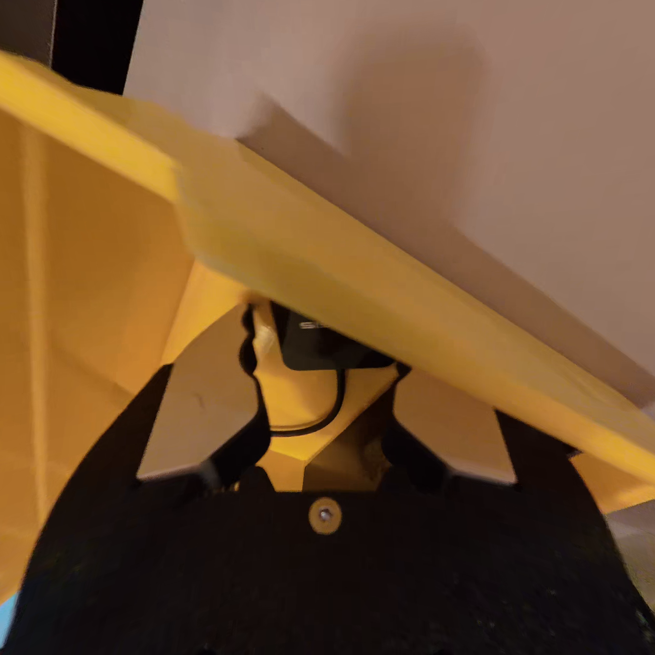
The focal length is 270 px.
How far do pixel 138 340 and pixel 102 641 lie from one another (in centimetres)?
10.5

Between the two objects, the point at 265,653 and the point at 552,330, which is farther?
the point at 552,330

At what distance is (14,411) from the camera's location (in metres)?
0.081

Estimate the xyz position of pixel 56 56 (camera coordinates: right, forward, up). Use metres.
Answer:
(-0.089, 0.090, 0.089)

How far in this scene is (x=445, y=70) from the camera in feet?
0.294

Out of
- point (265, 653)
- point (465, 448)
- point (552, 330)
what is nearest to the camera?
point (265, 653)

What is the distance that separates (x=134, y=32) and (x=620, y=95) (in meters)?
0.161

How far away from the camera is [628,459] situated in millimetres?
79

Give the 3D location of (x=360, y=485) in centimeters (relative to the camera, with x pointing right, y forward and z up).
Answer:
(2.0, 16.8, -9.6)

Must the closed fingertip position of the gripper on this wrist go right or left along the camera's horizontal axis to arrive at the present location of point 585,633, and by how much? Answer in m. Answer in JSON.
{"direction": "right", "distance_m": 0.036}

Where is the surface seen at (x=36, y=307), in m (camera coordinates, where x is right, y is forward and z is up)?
(-0.075, 0.070, 0.005)

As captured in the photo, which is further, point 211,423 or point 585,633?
point 211,423

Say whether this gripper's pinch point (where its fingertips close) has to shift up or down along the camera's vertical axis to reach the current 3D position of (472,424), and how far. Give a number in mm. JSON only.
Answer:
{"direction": "down", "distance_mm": 35}

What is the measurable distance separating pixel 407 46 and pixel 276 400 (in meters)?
0.179

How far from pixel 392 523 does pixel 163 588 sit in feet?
0.121

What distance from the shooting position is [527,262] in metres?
0.128

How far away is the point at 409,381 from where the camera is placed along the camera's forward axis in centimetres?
8.2

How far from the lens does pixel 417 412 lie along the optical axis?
0.240 ft

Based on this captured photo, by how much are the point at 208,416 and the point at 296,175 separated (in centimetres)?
9.3

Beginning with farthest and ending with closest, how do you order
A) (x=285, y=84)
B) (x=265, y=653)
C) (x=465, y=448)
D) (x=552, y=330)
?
(x=552, y=330) > (x=285, y=84) > (x=465, y=448) > (x=265, y=653)

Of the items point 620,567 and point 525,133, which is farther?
point 525,133

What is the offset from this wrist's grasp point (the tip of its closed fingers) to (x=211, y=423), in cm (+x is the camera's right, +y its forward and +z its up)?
(-2.9, -7.4, -3.5)

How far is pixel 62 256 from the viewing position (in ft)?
0.225

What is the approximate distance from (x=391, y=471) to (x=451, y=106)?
117 millimetres

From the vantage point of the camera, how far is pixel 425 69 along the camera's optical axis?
0.294ft

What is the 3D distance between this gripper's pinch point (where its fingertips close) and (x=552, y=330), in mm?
124

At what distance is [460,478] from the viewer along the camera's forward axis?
0.195 ft
